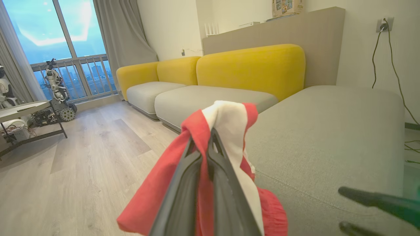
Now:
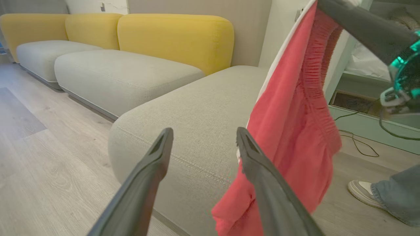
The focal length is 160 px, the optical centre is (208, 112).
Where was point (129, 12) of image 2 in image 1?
[204, 53]
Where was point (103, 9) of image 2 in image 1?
[183, 54]
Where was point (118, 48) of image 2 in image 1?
[196, 83]
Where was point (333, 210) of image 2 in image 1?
out of view
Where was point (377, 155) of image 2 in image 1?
out of view
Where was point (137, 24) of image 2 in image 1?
[212, 62]
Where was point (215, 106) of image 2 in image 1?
[298, 131]
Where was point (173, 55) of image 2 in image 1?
[244, 84]
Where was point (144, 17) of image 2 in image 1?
[218, 56]
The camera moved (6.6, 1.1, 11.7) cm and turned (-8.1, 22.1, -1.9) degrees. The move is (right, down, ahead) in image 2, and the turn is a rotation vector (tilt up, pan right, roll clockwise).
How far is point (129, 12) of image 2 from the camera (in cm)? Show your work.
In image 1: (204, 53)
Lens distortion: small
Without the rotation = (204, 53) rotated by (8.1, -22.1, 1.9) degrees = (138, 17)
Parallax in x = 138 - 129 = 9 px, too small to triangulate
Depth by eye ≈ 182.2 cm
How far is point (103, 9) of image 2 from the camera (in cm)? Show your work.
In image 1: (183, 54)
Lens distortion: small
Without the rotation = (183, 54) rotated by (8.1, -22.1, 1.9) degrees = (110, 13)
Parallax in x = 110 - 103 = 7 px, too small to triangulate
Depth by eye ≈ 207.8 cm
